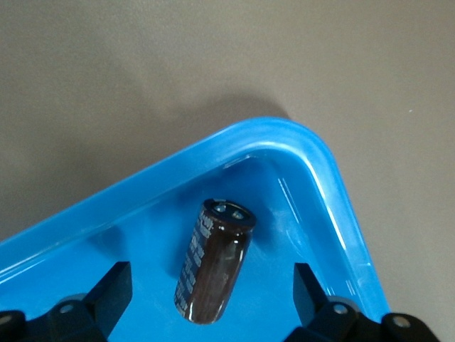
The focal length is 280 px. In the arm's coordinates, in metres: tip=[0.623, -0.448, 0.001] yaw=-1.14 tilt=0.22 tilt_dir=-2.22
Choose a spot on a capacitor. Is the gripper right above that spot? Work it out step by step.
Capacitor: at (214, 268)
Where the gripper would land: (212, 278)
Offset right in the image ≈ 0.001 m
Offset up in the image ≈ 0.025 m
Image right, in the arm's axes = (cos(yaw), sin(yaw)) = (cos(-1.14), sin(-1.14)) = (0.418, -0.909)
Image up, in the arm's axes = (-sin(yaw), cos(yaw)) = (0.909, 0.418)
Move = offset right × image right + offset up × image up = 0.001 × (0.418, -0.909) + 0.025 × (0.909, 0.418) = (0.023, 0.010) m
New position = tip + move = (0.623, -0.448) + (0.023, 0.010) = (0.646, -0.438) m
Length of the move = √(0.023² + 0.010²) = 0.025 m
Lined up (within 0.02 m)? 0.025 ≥ 0.02, so no
